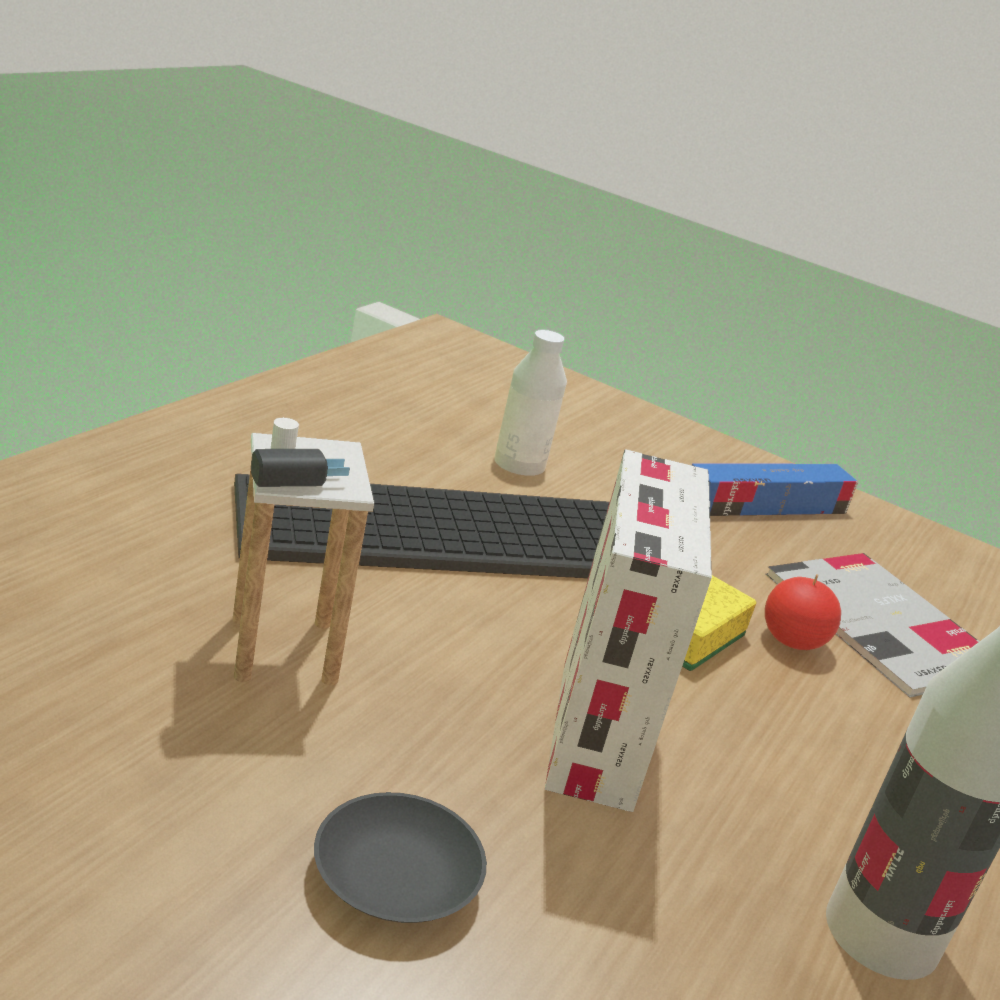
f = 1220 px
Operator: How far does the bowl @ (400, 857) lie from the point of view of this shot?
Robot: 77.2 cm
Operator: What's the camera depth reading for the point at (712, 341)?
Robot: 421.4 cm
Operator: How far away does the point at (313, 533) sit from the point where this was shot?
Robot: 107.4 cm
